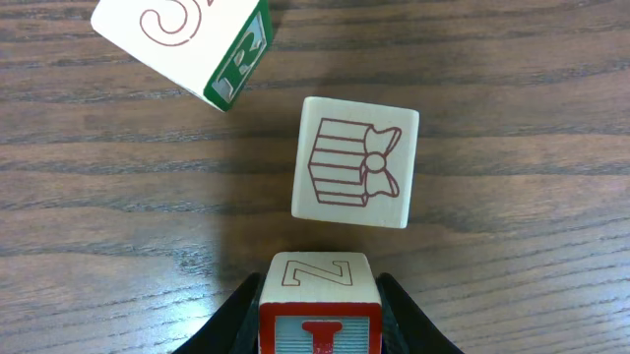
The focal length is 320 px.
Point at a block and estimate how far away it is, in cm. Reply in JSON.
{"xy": [352, 180], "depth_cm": 7.9}
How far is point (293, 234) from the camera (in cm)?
10.8
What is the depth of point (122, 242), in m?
0.103
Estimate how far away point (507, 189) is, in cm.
11.4
